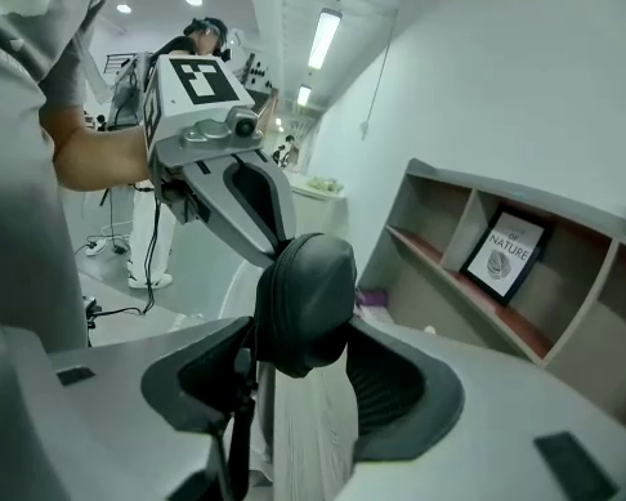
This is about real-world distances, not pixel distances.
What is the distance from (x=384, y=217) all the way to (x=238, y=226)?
961mm

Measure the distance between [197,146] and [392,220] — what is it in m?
0.704

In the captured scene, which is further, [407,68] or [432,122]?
[407,68]

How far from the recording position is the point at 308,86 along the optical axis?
108.74 inches

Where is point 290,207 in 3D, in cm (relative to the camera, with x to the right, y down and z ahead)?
(-2.0, -3.7, 16.7)

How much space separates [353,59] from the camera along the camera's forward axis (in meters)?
1.955

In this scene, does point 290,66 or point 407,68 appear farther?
point 290,66

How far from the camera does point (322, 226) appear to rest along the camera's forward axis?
1320 millimetres

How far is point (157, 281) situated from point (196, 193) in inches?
48.22

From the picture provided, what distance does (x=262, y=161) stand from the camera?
0.170 metres

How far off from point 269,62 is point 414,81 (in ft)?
8.782

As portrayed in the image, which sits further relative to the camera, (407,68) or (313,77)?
(313,77)

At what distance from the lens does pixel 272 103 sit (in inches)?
134.36

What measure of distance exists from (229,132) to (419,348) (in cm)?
19.2

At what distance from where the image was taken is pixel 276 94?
337.3cm

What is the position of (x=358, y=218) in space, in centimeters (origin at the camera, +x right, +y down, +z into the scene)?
(30.6, -21.0, 127.3)

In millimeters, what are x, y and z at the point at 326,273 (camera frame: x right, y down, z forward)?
(7, 13, 107)

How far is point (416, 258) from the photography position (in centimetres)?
69.7

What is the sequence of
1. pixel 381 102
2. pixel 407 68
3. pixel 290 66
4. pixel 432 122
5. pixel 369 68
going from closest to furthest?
pixel 432 122
pixel 407 68
pixel 381 102
pixel 369 68
pixel 290 66

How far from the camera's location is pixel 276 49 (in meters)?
1.775

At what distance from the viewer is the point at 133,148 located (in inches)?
5.22

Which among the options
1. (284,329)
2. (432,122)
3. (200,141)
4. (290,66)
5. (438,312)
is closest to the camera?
(284,329)

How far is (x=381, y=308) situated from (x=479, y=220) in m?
0.517
